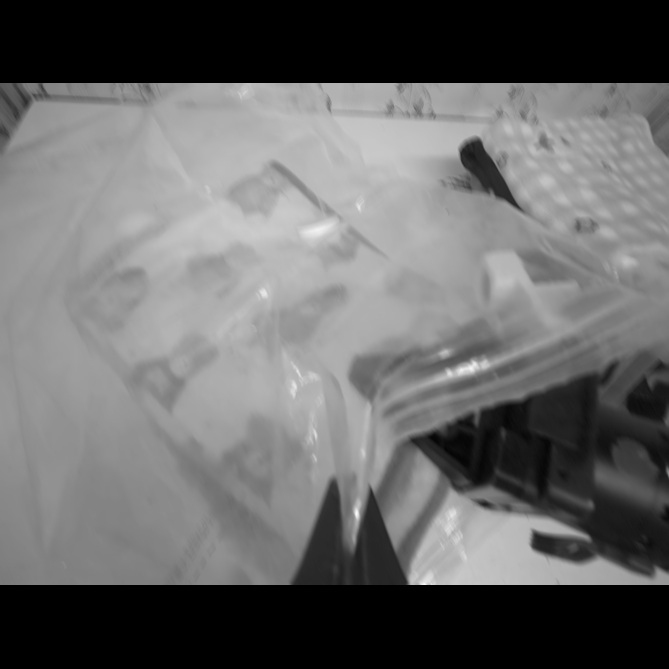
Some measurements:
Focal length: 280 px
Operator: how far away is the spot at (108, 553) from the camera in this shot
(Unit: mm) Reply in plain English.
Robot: Roughly 216 millimetres from the viewpoint.
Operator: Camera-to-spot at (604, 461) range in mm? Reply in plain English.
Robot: Around 104 millimetres.
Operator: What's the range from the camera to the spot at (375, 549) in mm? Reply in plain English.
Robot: Maybe 65 millimetres.
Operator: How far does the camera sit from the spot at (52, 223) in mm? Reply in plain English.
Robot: 335 millimetres.
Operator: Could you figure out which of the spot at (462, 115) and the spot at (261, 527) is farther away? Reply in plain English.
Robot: The spot at (462, 115) is the more distant one.
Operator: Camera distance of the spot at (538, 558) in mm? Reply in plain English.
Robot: It's about 226 millimetres away.
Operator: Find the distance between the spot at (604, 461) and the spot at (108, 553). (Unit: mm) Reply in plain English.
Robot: Just about 309 millimetres.
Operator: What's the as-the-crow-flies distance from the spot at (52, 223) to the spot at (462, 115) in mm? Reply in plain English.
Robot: Looks like 667 millimetres.
